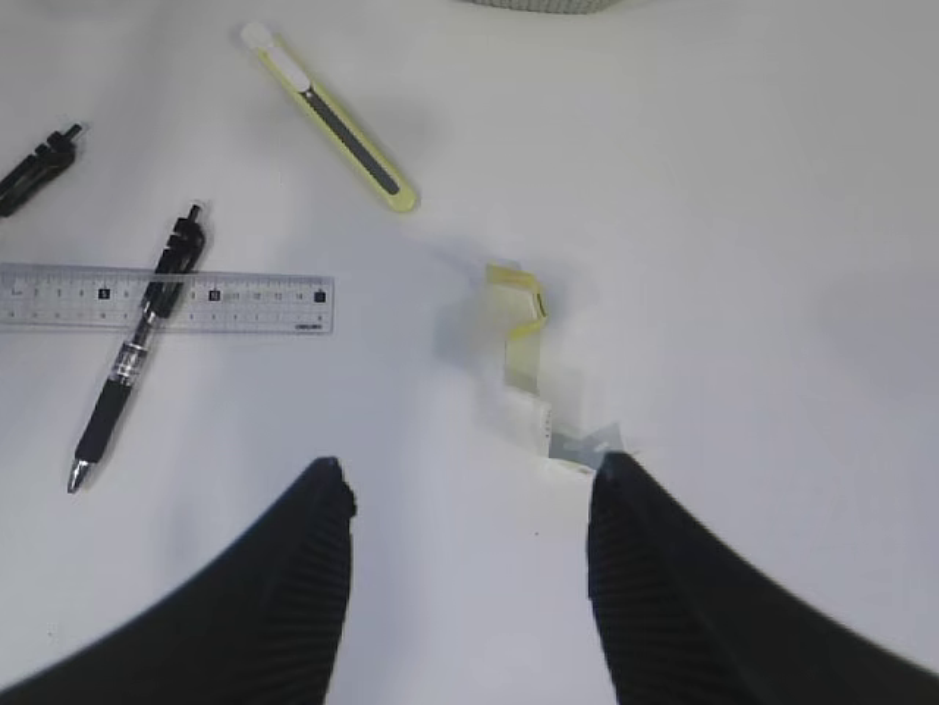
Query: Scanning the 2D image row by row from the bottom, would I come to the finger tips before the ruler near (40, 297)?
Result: yes
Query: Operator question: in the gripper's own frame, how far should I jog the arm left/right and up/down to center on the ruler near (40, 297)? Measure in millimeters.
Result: left 196, down 56
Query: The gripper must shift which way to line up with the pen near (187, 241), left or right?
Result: left
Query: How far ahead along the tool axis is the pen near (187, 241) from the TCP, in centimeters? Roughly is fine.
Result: 25
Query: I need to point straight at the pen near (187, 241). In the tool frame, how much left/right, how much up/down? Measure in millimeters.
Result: left 133, down 37
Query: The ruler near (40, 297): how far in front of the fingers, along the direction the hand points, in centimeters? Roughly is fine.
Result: 22
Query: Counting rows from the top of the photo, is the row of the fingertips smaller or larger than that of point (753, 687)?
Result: smaller
